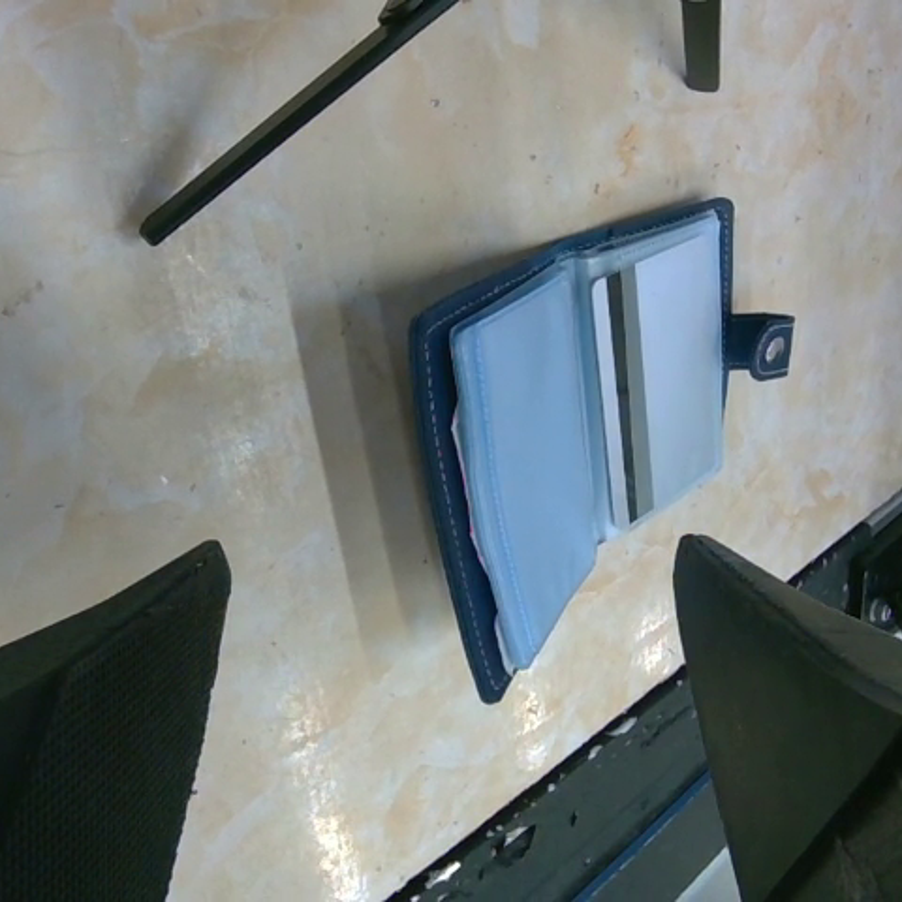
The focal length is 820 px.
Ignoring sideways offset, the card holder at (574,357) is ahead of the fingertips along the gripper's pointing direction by 0.087 m.
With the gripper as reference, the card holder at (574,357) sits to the right.
